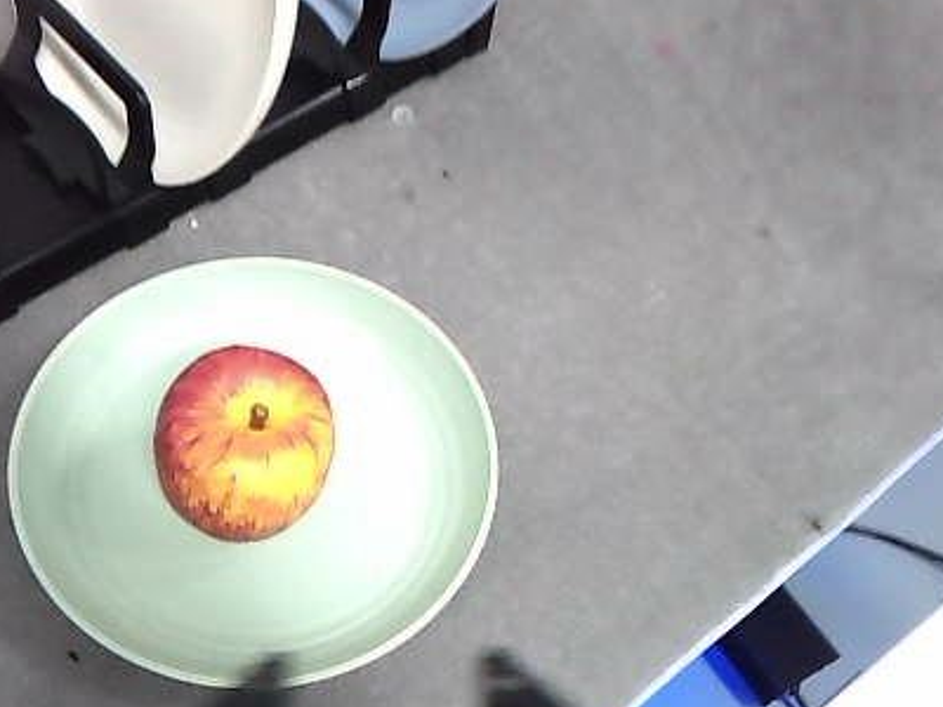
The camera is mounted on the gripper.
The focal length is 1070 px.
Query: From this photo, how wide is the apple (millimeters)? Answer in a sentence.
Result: It's about 68 mm across.
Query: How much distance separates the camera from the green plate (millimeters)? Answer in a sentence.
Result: The camera is 436 mm from the green plate.
